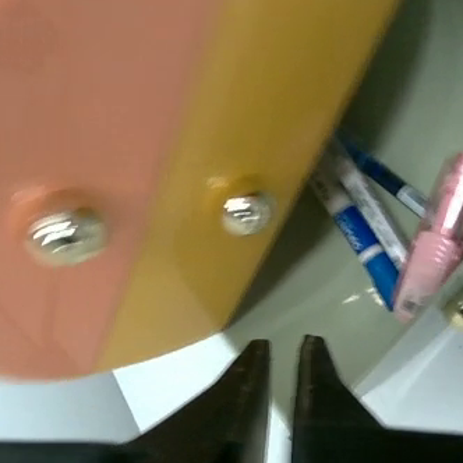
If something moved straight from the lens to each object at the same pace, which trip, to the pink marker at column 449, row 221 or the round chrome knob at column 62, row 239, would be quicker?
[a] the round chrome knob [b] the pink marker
a
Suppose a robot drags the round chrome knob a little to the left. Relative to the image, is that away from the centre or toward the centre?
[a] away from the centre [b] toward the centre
a
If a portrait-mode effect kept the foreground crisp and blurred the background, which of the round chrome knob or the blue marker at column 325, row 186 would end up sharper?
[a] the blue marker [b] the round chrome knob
b
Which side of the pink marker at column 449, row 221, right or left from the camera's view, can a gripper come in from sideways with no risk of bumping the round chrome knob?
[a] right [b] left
a
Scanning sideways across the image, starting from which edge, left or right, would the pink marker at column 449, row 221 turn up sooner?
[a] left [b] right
b
